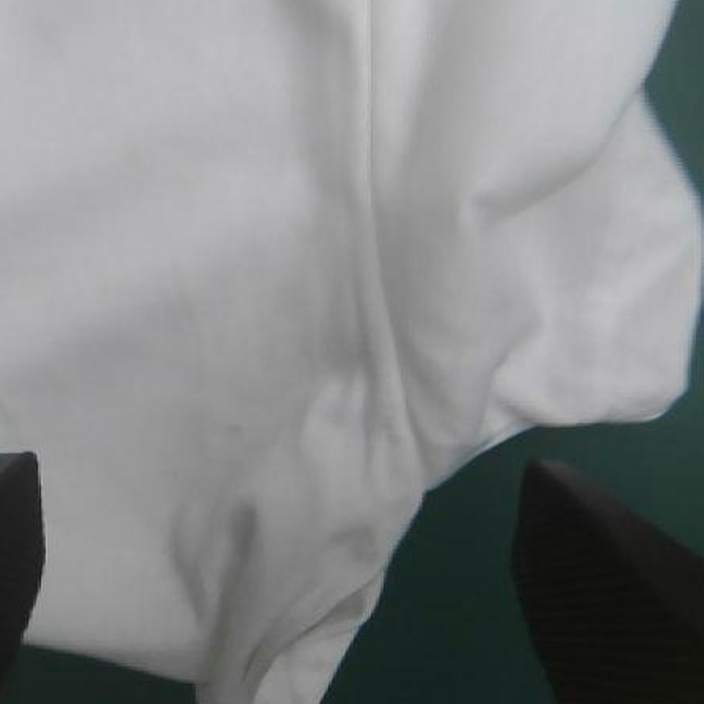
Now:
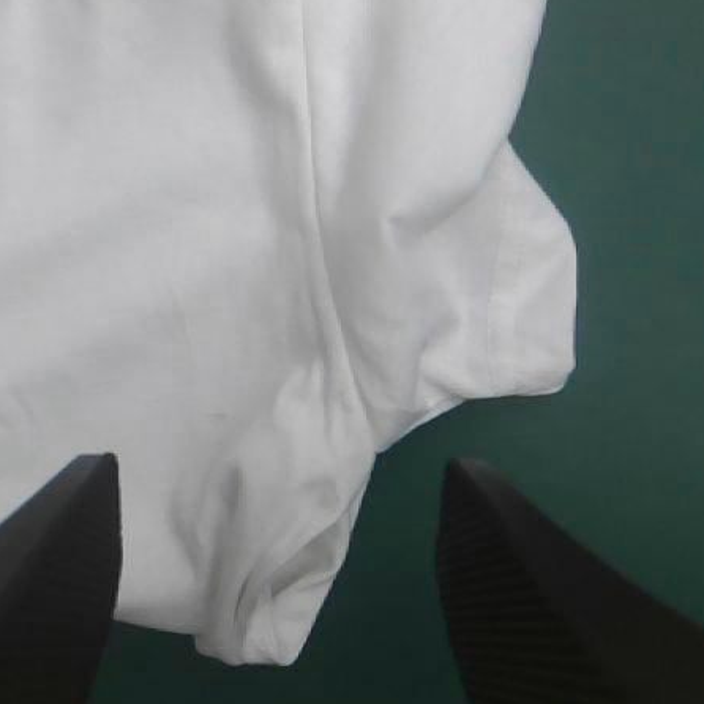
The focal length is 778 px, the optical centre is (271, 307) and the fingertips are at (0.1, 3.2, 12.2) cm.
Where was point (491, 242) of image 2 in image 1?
[595, 225]
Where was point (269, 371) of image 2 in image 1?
[296, 378]
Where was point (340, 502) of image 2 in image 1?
[378, 555]
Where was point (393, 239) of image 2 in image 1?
[476, 223]
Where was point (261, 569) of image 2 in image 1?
[278, 632]
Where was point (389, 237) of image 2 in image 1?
[470, 221]
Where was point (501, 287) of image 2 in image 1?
[602, 284]
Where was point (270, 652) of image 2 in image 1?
out of view
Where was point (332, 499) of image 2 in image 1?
[369, 550]
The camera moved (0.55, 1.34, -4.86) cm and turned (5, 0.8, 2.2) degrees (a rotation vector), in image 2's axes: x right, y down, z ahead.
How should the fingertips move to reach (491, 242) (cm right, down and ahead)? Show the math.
Same point in image 1: (595, 225)
Lens distortion: small
Without the rotation = (595, 225) rotated by (-5, -0.8, -2.2) degrees = (578, 281)
Parallax in x = 578 − 491 = 87 px
Pixels from centre = 578 − 271 = 307 px
Depth = (focal length × move right − pixels from centre × move ahead) / parallax = (778 × 0.55 − 307 × (-4.86)) / 87 = (427.9 − (-1492.02)) / 87 = 1919.92 / 87 = 22.1 cm
Right of the camera = (x − centre x) × depth / focal length = (491 − 271) × 22.1 / 778 = 6.2 cm
Down from the camera = (y − centre y) × depth / focal length = (242 − 307) × 22.1 / 778 = -1.8 cm
Offset = (right, down, depth) − fingertips = (6.2, -1.8, 22.1) − (0.1, 3.2, 12.2) = (6.1, -5.0, 9.9) cm
Would the fingertips close on that exact spot? no
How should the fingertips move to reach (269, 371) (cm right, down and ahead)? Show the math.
Same point in image 1: (296, 378)
Lens distortion: small
Without the rotation = (296, 378) rotated by (-5, -0.8, -2.2) degrees = (289, 446)
Parallax in y = 446 − 371 = 75 px
Pixels from centre = 446 − 307 = 139 px
Depth = (focal length × move down − pixels from centre × move ahead) / parallax = (778 × 1.34 − 139 × (-4.86)) / 75 = (1042.52 − (-675.54)) / 75 = 1718.06 / 75 = 22.9 cm
Right of the camera = (x − centre x) × depth / focal length = (269 − 271) × 22.9 / 778 = -0.1 cm
Down from the camera = (y − centre y) × depth / focal length = (371 − 307) × 22.9 / 778 = 1.9 cm
Offset = (right, down, depth) − fingertips = (-0.1, 1.9, 22.9) − (0.1, 3.2, 12.2) = (-0.2, -1.3, 10.7) cm
Would the fingertips close on that exact spot? no
